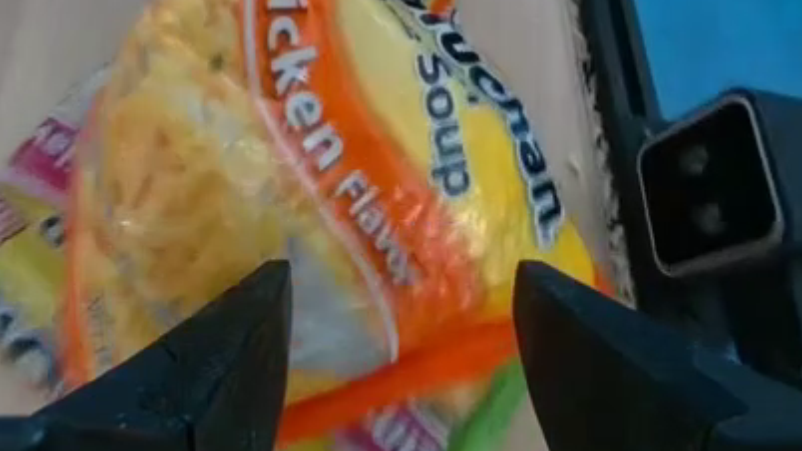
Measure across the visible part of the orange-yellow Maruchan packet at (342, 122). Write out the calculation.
Real size ≈ 8.7 cm
Endpoints: (91, 118), (530, 125)
Size in the image = √((530 − 91)² + (125 − 118)²) = 439 px
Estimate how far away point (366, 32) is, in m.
0.116
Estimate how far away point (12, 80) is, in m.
0.185
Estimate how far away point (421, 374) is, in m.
0.126
